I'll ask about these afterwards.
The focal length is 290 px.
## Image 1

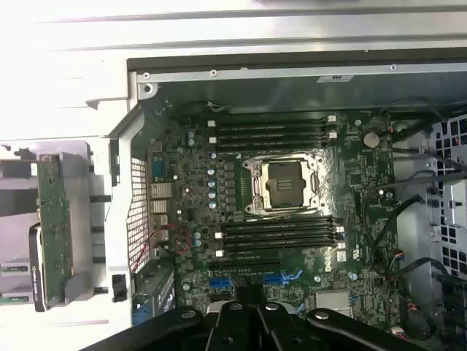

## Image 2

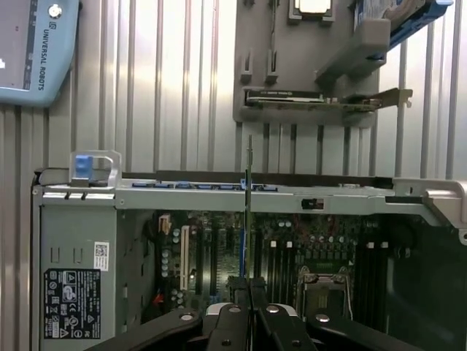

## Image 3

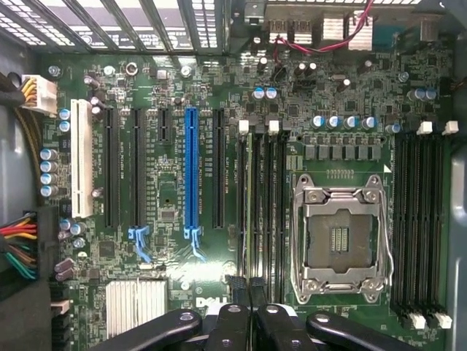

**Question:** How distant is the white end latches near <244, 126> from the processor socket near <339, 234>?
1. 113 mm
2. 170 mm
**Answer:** 1. 113 mm

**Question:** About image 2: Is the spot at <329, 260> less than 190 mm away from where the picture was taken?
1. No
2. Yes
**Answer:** 1. No

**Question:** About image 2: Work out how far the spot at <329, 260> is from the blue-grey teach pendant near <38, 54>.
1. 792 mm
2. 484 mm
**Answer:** 2. 484 mm

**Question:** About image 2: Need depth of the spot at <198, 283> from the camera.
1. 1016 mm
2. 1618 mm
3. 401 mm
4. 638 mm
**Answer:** 3. 401 mm

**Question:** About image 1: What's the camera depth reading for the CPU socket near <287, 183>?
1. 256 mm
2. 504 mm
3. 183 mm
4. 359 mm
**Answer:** 4. 359 mm

